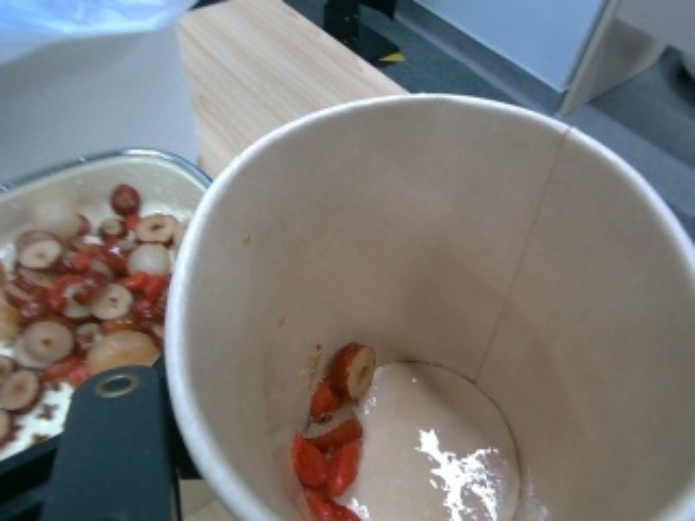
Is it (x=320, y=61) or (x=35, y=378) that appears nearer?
(x=35, y=378)

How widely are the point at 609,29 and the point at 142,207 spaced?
146.1 cm

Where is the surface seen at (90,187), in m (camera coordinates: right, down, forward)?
(-0.125, -0.035, 0.234)

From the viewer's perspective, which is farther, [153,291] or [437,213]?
[153,291]

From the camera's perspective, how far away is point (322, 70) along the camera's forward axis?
1.695 feet

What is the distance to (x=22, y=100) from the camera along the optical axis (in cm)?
23.6

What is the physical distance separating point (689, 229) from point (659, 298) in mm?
1433

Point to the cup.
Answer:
(452, 237)

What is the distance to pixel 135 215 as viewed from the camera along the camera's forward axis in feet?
0.787

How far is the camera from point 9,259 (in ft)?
0.719

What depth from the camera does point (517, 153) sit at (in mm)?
94

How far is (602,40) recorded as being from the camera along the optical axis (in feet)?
4.250

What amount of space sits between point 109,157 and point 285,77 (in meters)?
0.313

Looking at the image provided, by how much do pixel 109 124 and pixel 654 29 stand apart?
1386 mm

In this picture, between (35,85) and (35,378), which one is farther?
(35,85)

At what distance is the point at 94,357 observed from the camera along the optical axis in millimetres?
183

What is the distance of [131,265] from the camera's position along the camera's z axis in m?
0.211

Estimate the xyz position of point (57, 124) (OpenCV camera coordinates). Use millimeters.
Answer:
(-153, -72, 255)
